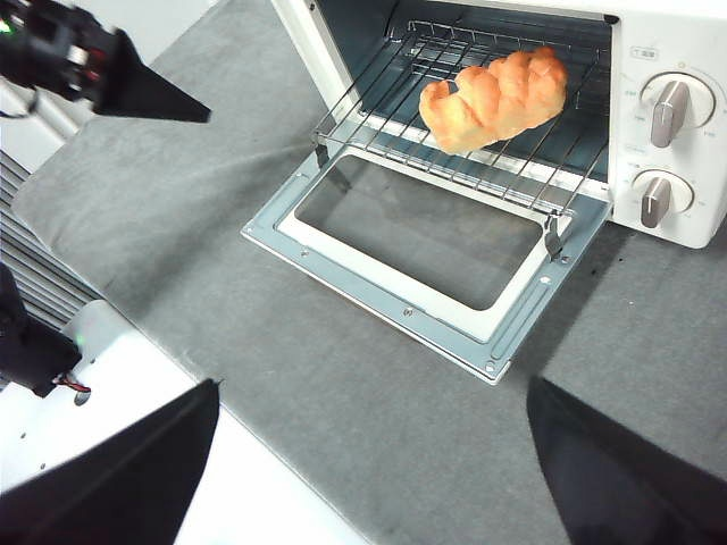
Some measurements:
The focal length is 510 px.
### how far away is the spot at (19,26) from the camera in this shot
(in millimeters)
It's about 332 mm away.

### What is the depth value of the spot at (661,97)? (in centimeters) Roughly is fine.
Close to 26 cm.

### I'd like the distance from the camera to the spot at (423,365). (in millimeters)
That's 408 mm.

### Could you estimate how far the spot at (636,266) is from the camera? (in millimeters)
I'd say 393 mm.

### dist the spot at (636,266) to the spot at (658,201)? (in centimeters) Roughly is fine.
9 cm

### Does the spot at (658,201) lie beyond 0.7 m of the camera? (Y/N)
N

